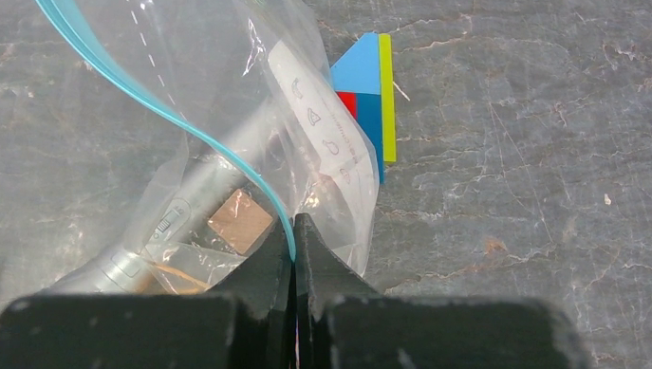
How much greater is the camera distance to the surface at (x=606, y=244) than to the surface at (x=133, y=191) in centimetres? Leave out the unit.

9.8

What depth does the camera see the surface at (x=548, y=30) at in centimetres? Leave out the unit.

38.6

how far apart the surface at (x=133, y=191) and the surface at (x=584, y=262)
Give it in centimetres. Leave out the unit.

36.2

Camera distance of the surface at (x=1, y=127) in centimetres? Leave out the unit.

25.2

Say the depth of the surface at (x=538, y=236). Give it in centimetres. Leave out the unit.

34.9

